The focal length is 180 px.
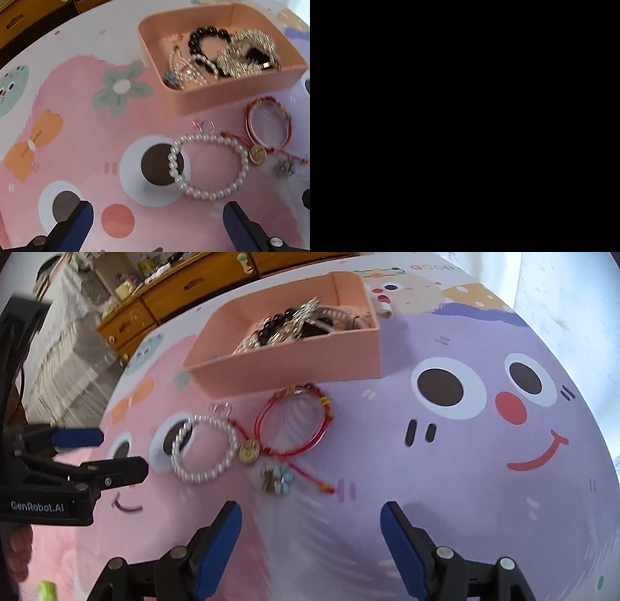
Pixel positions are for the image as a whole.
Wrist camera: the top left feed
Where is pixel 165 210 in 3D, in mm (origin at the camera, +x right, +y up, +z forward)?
(9, -77, 155)

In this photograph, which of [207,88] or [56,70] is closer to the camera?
[207,88]

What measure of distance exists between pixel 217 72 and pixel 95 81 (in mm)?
148

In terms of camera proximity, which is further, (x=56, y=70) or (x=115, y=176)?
(x=56, y=70)

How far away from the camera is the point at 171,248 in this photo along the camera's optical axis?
14.0 centimetres

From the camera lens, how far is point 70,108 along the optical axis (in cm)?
21.2

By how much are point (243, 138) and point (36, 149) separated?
0.792 ft

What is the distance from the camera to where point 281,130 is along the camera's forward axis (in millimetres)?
173

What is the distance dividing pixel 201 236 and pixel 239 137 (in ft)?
0.341

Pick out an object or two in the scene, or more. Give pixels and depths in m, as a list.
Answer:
- tray [216, 99]: 0.175 m
- mat [85, 138]: 0.193 m

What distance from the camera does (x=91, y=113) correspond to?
8.04 inches

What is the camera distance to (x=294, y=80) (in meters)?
0.175

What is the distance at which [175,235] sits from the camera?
0.144m

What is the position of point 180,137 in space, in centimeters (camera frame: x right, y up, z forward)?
(2.5, -1.1, 18.0)

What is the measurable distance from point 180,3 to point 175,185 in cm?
31.4

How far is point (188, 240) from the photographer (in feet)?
0.463

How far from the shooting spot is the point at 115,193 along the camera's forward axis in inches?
6.54

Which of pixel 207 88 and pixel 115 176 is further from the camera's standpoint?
pixel 115 176
